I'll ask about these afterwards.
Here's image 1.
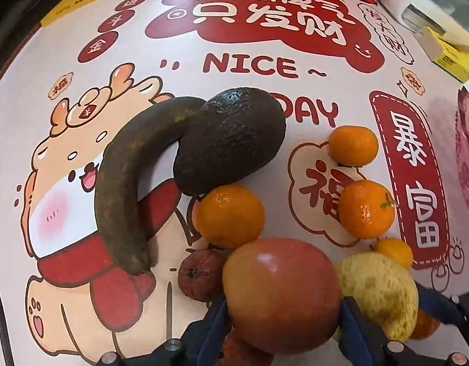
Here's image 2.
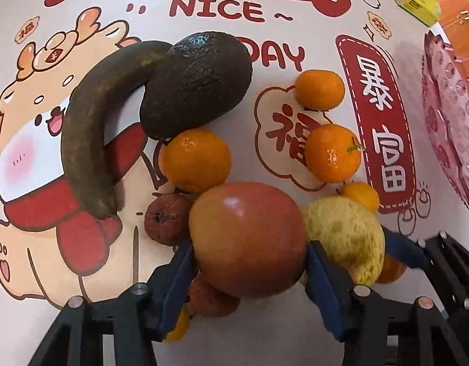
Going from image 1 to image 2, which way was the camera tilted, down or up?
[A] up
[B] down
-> [B] down
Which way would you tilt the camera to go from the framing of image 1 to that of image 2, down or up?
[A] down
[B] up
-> [A] down
